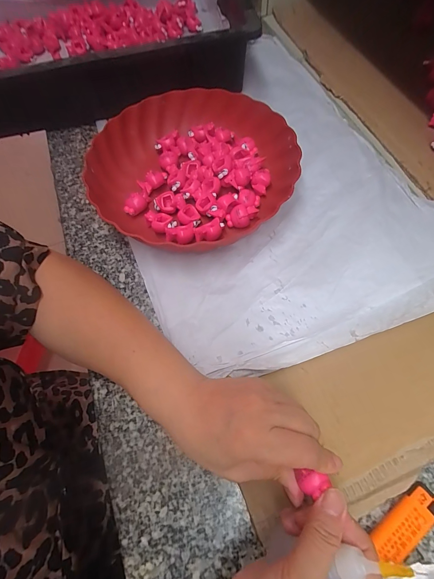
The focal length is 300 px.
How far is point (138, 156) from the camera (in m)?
0.351
